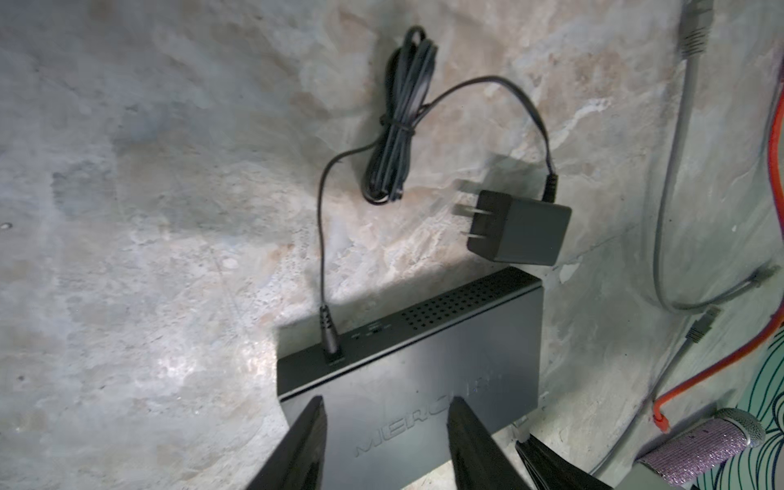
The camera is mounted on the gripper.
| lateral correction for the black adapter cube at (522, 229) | right |
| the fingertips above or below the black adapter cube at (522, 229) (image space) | below |
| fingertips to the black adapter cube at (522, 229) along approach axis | 0.076 meters |
